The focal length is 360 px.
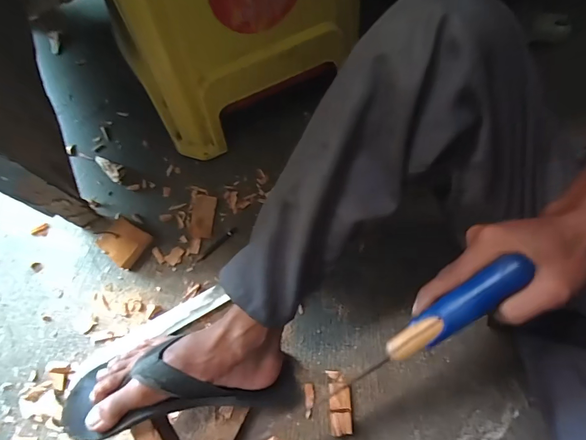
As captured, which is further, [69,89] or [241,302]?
[69,89]

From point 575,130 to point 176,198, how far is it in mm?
678

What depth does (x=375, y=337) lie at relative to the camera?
53.5cm

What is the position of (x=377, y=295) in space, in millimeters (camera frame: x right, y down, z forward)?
(132, 118, 553)

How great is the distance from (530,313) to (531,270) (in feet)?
0.11

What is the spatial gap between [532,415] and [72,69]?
0.97 metres

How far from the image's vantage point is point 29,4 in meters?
0.67

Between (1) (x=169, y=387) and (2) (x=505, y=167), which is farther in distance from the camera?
(1) (x=169, y=387)

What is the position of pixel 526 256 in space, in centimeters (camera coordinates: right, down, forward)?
(18.3, 2.9, 27.8)

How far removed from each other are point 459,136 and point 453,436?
435 millimetres

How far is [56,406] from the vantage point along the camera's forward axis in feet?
1.67

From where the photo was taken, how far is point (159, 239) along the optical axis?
591mm

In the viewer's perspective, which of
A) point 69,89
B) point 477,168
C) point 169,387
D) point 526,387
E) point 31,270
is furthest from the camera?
point 69,89

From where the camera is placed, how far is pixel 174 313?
1.795 feet

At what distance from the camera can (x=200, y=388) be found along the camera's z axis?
41.9 centimetres

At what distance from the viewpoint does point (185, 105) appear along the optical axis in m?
0.52

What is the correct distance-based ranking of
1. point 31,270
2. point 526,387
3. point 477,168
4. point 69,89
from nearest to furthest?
point 477,168 → point 526,387 → point 31,270 → point 69,89

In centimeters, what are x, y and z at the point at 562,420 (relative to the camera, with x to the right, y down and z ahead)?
(24.9, 18.6, 32.9)

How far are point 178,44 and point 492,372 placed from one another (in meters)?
0.61

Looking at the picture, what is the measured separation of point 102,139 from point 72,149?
5.5cm

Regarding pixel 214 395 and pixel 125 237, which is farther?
pixel 125 237

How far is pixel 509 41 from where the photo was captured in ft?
0.90

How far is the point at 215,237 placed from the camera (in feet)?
1.92
